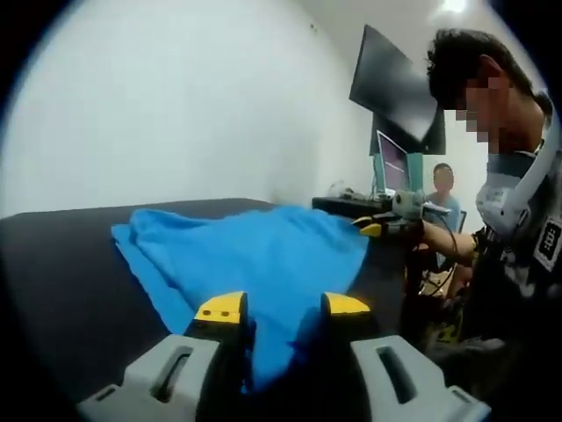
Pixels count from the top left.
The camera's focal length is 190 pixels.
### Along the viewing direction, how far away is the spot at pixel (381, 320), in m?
0.131 m

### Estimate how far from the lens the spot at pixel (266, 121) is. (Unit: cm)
89.6 cm

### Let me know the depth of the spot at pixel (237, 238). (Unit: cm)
26.6 cm

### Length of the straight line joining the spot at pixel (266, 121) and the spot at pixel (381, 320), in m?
0.973 m

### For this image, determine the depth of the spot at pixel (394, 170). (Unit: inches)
25.9 in

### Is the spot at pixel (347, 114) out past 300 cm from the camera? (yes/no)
No

